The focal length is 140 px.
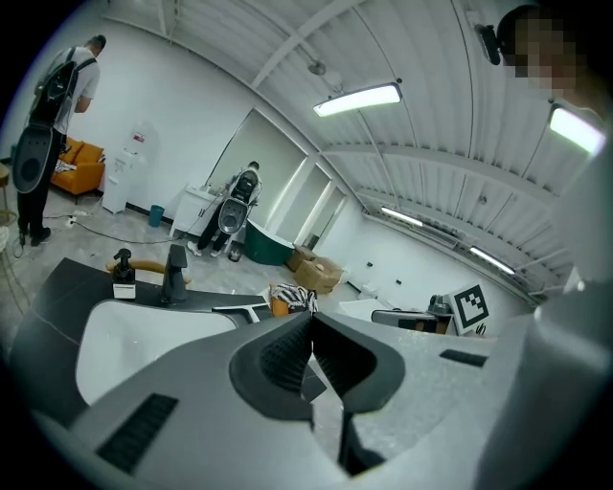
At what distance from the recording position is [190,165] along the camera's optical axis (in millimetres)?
1776

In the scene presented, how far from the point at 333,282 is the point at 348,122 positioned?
293.7 cm

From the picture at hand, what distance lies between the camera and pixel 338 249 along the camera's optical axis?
16.419 feet

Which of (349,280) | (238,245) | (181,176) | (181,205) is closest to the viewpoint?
(181,205)

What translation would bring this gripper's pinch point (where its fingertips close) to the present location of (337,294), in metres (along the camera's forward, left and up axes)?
(3.286, -0.698, -1.222)

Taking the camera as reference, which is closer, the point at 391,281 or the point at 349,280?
the point at 391,281

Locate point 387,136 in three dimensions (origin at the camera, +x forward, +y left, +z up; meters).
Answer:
(1.669, -1.139, 1.543)

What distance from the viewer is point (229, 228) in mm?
1727

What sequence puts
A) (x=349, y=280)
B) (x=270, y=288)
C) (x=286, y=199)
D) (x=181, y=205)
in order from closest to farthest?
(x=270, y=288) < (x=181, y=205) < (x=286, y=199) < (x=349, y=280)

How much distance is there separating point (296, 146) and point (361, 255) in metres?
3.89

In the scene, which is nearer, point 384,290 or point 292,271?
point 292,271

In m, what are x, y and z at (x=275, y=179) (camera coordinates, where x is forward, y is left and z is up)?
(2.832, 0.695, 1.315)

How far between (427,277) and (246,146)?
17.832ft

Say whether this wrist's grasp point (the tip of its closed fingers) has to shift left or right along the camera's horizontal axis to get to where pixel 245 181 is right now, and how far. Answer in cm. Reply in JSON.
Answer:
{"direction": "left", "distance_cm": 82.8}

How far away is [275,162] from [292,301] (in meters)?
2.62

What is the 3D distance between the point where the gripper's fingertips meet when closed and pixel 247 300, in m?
0.56

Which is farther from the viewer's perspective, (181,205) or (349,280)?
(349,280)

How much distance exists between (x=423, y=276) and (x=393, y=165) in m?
3.26

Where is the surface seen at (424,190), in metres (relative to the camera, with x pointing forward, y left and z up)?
(2.254, -2.222, 0.990)

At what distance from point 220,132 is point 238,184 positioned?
3.989 feet

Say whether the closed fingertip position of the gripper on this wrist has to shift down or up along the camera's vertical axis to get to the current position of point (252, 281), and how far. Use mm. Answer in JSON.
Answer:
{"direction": "down", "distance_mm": 517}

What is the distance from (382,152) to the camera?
1.88 meters

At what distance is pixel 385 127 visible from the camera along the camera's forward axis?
1536mm

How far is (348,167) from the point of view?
3.27 meters

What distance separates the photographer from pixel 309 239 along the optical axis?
13.897ft

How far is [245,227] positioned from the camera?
8.290 feet

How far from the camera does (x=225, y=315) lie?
0.43 metres
